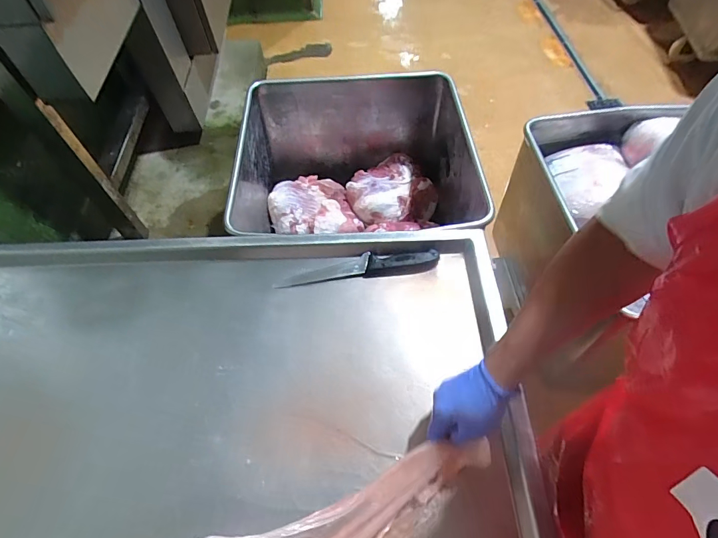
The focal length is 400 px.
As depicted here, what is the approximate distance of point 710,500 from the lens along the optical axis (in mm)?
210

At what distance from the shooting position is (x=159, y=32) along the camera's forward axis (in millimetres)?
1416

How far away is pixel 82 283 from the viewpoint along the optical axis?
762 millimetres

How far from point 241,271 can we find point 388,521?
18.53 inches

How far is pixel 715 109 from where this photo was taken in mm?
244

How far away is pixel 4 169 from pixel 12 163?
2.9 cm

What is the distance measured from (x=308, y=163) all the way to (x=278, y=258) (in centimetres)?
93.0

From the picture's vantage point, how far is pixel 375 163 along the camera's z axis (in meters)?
1.61

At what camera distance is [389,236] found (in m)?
0.76

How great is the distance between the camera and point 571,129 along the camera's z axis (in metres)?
1.17

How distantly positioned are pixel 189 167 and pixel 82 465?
4.433ft

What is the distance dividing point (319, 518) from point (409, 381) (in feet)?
0.74

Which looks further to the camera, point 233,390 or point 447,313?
point 447,313

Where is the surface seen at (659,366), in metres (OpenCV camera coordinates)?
(0.184, 0.060, 0.246)

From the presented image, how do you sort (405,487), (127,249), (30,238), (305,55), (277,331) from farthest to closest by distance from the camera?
(305,55) > (30,238) > (127,249) > (277,331) > (405,487)

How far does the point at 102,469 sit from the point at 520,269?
1260mm

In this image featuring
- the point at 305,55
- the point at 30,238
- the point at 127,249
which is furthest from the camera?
the point at 305,55

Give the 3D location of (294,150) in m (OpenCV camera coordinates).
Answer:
(-0.244, -0.451, 1.529)

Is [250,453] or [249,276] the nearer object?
[250,453]

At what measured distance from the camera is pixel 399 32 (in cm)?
236.2

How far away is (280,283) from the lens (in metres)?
0.74

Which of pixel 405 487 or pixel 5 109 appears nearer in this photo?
pixel 405 487

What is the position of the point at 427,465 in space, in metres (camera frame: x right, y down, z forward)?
(0.090, 0.258, 0.529)
